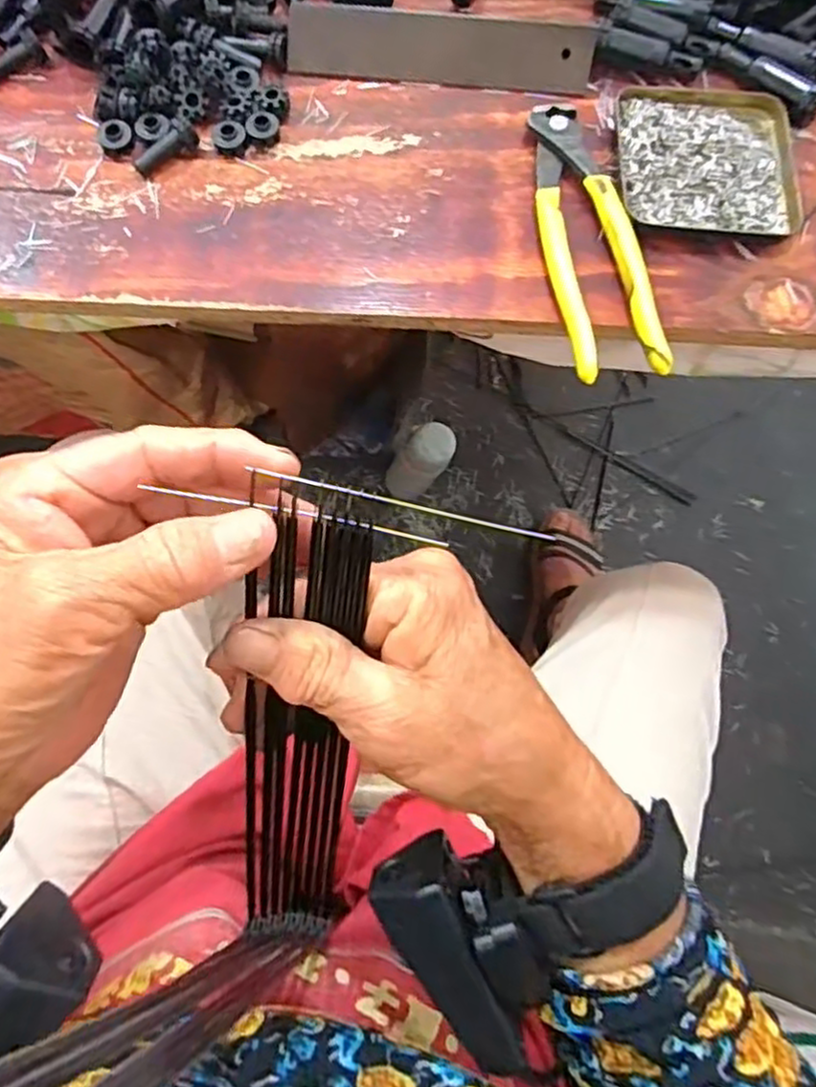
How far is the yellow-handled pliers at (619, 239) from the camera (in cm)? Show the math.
Opposite edges: (574, 110), (650, 368)
Physical size across the line of sight: about 14.3 cm
Size in the image = sqrt((650 - 574)^2 + (368 - 110)^2) = 269 px
Focal length: about 710 px
Distance = focal length * physical size / size in the image = 710 * 14.3 / 269 = 37.7 cm
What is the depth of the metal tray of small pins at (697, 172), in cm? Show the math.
Opposite edges: (615, 160), (794, 160)
Physical size across the line of sight: about 10.0 cm
Size in the image = 794 - 615 = 179 px
Distance = focal length * physical size / size in the image = 710 * 10.0 / 179 = 39.7 cm
